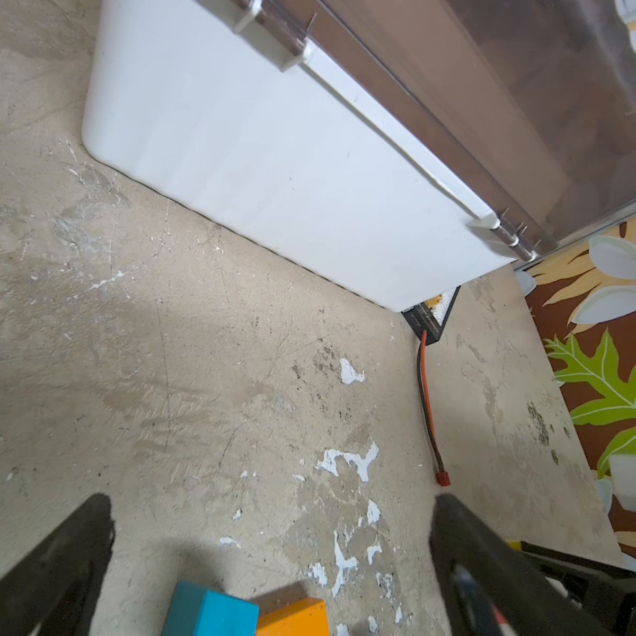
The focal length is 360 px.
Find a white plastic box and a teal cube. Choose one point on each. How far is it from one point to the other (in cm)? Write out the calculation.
White plastic box: pixel (248, 140), depth ≈ 20.0 cm
Teal cube: pixel (205, 612), depth ≈ 14.7 cm
Gap across the image ≈ 20.7 cm
Depth gap = 20.0 - 14.7 = 5.3 cm
Distance = sqrt(gap across the image^2 + depth gap^2) = sqrt(20.7^2 + 5.3^2) = 21.4 cm
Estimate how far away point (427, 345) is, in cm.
39.9
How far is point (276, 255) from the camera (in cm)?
30.0
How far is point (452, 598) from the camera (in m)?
0.09
